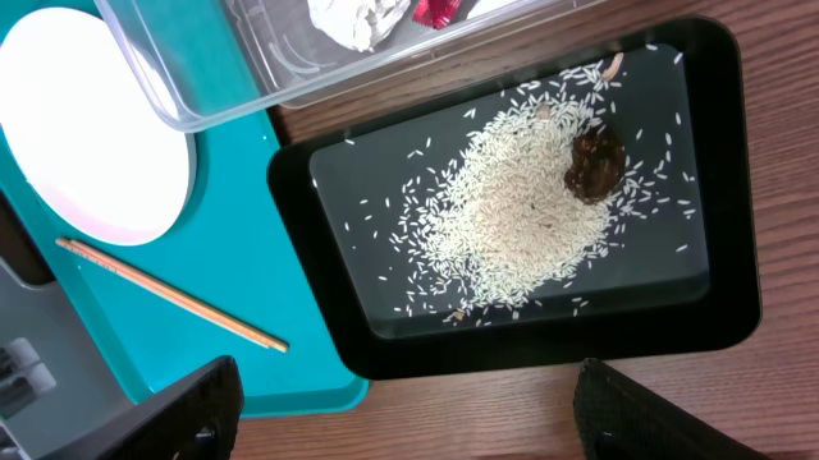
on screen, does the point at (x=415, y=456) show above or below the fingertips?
Below.
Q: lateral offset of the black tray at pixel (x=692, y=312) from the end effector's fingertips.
18.9 centimeters right.
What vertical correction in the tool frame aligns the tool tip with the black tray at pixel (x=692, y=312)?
9.3 centimeters down.
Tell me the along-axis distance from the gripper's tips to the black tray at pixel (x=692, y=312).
15.5 centimeters.
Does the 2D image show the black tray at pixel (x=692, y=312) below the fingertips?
No.
